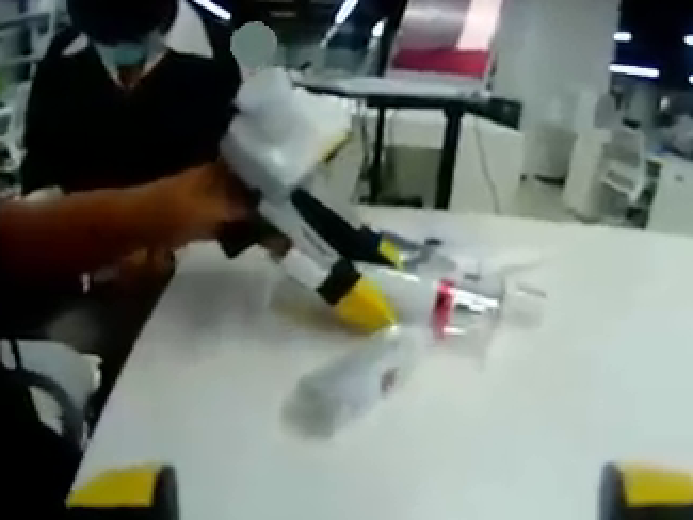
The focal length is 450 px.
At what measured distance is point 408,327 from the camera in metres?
0.344

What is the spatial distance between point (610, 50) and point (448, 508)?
5.688m

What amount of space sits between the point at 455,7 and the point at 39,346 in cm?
87.0

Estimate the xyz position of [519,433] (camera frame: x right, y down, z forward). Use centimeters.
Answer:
(10.6, 10.8, 24.9)

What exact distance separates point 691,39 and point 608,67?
1.354 m

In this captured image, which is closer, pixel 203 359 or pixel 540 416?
pixel 540 416

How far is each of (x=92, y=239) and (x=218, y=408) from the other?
0.176 m

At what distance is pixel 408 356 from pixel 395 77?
2.562 ft

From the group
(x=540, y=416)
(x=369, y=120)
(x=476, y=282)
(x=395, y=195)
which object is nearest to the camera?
(x=540, y=416)

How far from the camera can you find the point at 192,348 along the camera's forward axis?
31.0cm

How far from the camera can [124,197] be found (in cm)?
31.7

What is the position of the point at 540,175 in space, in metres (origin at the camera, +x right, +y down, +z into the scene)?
(2.220, -0.997, 4.768)

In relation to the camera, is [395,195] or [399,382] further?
[395,195]

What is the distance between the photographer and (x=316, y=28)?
16.817ft

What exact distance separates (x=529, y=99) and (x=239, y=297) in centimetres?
496.0

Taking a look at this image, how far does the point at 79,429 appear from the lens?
1.323 feet

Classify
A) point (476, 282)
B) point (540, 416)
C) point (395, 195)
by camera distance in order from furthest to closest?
point (395, 195) > point (476, 282) > point (540, 416)

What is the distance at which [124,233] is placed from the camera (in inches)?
12.37

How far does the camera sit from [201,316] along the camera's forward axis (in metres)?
0.350

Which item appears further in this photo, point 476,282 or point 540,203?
point 540,203

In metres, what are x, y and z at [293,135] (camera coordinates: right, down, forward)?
(-0.036, -0.082, 0.286)

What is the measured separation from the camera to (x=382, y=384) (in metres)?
0.266

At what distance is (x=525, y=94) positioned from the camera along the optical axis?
4.471 m
